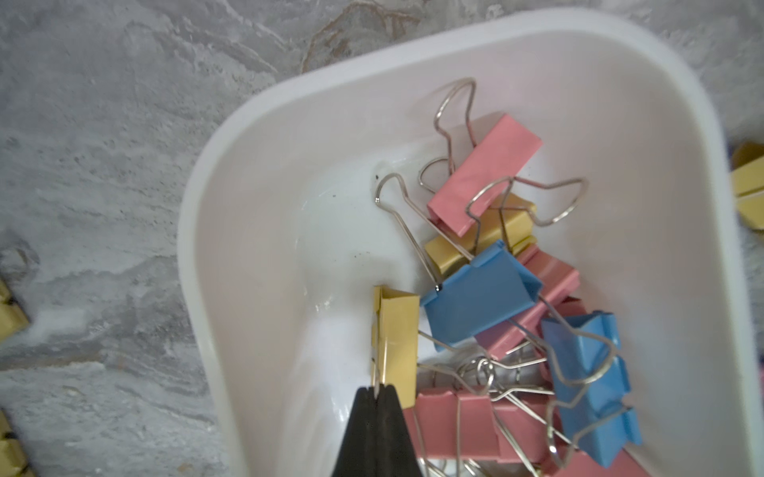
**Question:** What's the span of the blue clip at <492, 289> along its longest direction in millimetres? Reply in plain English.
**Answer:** The length of the blue clip at <492, 289> is about 49 mm.

